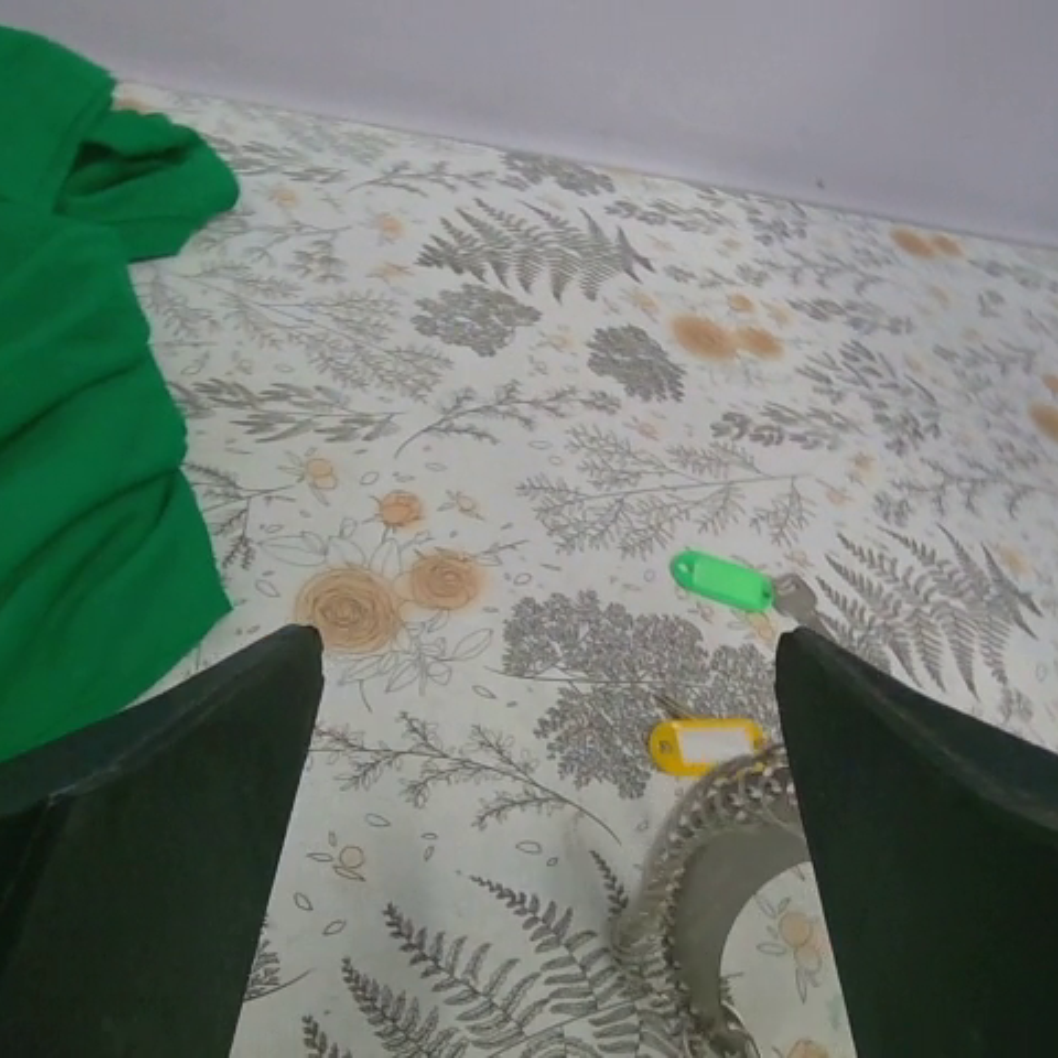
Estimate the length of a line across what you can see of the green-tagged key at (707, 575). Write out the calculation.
Real size ≈ 4.9 cm
Edges: (671, 563), (773, 597)
Size in the image = √((773 − 671)² + (597 − 563)²) = 108 px
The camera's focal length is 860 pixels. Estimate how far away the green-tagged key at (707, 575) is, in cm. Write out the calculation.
Distance = focal length × real size / size in the image = 860 × 4.9 / 108 = 39.0 cm
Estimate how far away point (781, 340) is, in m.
0.53
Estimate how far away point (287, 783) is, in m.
0.14
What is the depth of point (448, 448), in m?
0.39
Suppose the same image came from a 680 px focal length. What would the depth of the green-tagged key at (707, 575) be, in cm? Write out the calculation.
Distance = focal length × real size / size in the image = 680 × 4.9 / 108 = 30.9 cm
